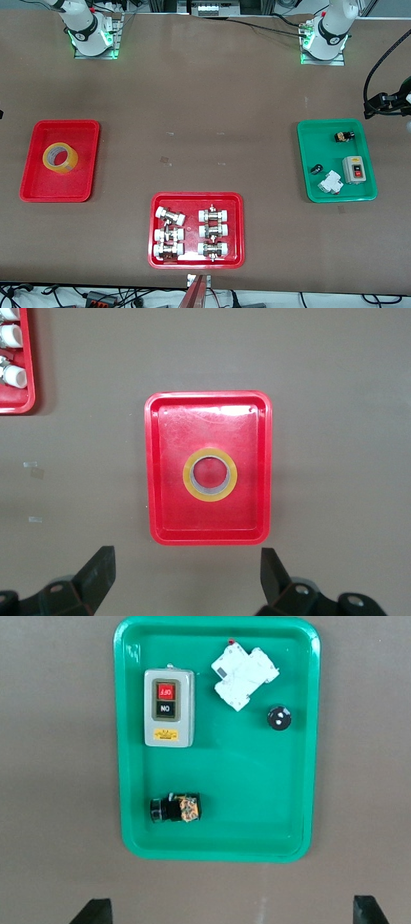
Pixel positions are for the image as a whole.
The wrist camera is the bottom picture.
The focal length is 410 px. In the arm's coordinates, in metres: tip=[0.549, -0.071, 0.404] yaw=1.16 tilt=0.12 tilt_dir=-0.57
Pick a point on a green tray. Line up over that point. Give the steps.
Green tray: at (132, 830)
Spot straight below the gripper: (258, 733)
Offset right in the image ≈ -0.179 m
Offset up in the image ≈ -0.129 m
Image right, in the arm's axes = (cos(yaw), sin(yaw)) = (cos(1.16), sin(1.16)) = (0.399, 0.917)
Image up, in the arm's axes = (-sin(yaw), cos(yaw)) = (-0.917, 0.399)
Move = offset right × image right + offset up × image up = -0.179 × (0.399, 0.917) + (-0.129) × (-0.917, 0.399) = (0.047, -0.216) m
New position = tip + move = (0.549, -0.071) + (0.047, -0.216) = (0.596, -0.287) m
Distance to move = √(0.047² + (-0.216)²) = 0.221 m
Lined up before moving (within 0.02 m)? 0.221 ≥ 0.02, so no
